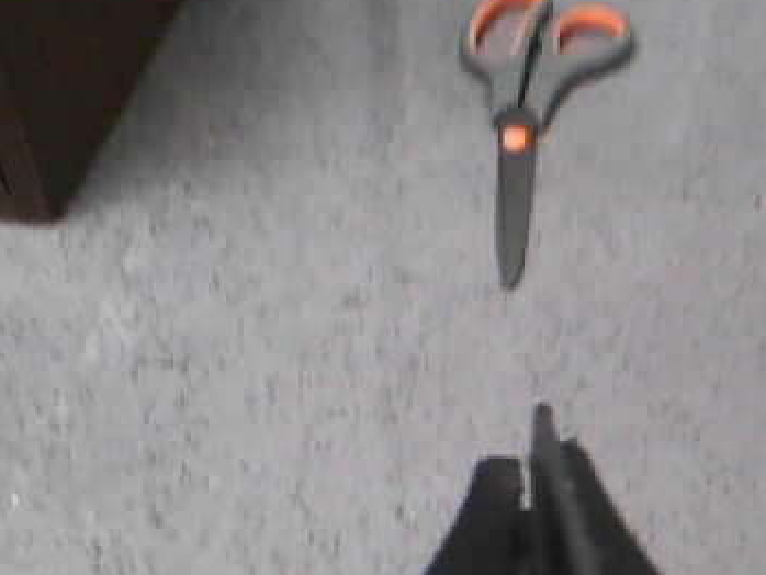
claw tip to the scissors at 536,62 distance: 0.388 m.
